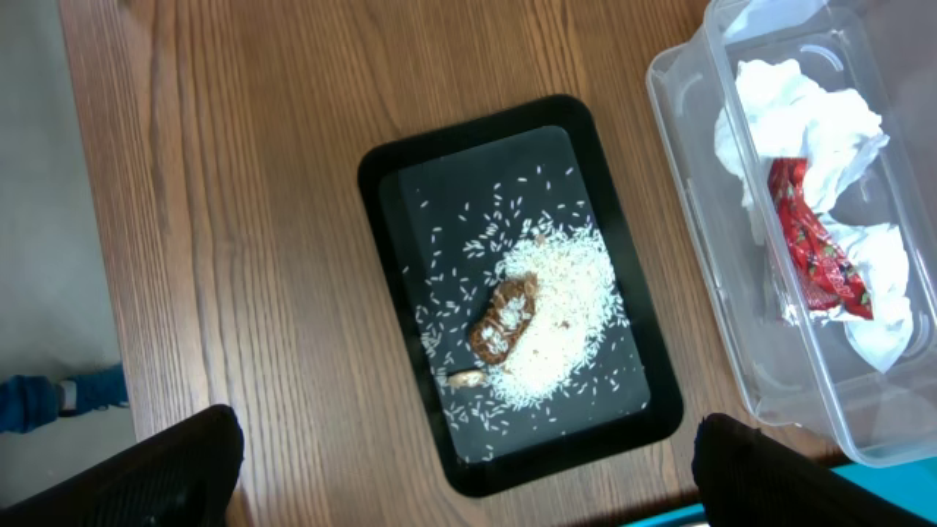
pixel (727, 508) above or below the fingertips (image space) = below
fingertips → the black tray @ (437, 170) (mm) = 323
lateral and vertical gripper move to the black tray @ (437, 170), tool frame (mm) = left by 28 and down by 31
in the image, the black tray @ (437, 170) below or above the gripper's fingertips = above
